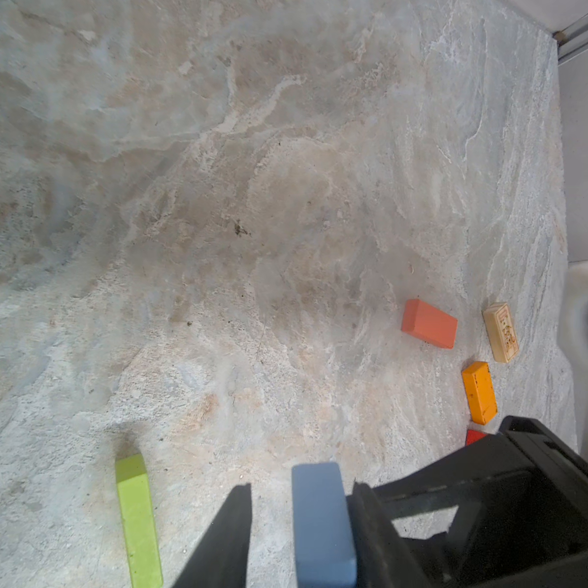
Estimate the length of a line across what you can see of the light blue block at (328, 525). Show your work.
Physical span ≈ 1.4 cm
Endpoints: (293, 528), (350, 524)
Span in the image = √((350 − 293)² + (528 − 524)²) = 57 px
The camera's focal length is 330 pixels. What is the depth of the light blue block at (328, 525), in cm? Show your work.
Distance = focal length × physical span ÷ span in the image = 330 × 1.4 ÷ 57 = 8.1 cm
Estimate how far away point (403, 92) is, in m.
0.32
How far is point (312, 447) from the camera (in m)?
0.26
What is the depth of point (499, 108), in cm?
40.7
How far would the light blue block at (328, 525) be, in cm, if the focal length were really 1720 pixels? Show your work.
Distance = focal length × physical span ÷ span in the image = 1720 × 1.4 ÷ 57 = 42.2 cm
